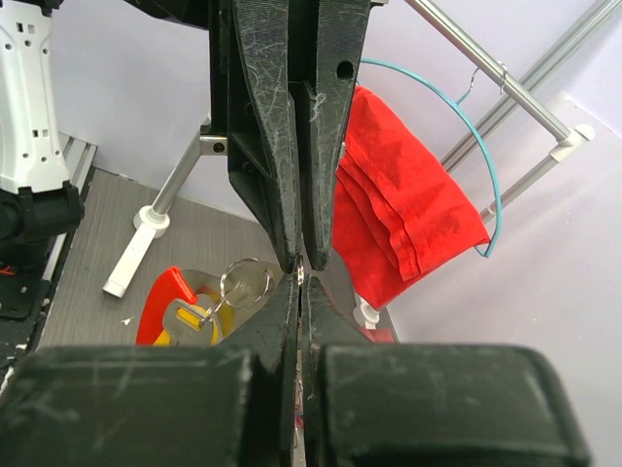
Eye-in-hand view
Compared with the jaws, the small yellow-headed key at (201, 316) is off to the left.
